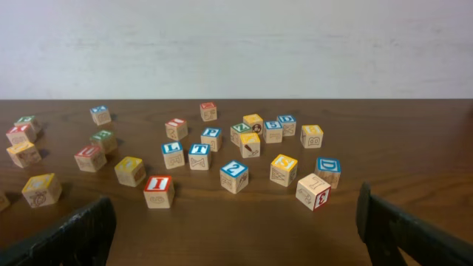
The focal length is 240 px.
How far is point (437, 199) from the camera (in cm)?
32.4
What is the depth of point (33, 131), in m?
0.470
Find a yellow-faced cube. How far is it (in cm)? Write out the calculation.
Position in the image: (130, 171)
Endpoints: (119, 182), (141, 160)
Apparent size = sqrt((141 - 119)**2 + (182 - 160)**2) = 31 px
Actual size ~ 4.7 cm
Distance from the camera = focal length * actual size / apparent size = 240 * 4.7 / 31 = 36.4 cm
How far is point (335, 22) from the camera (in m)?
0.529
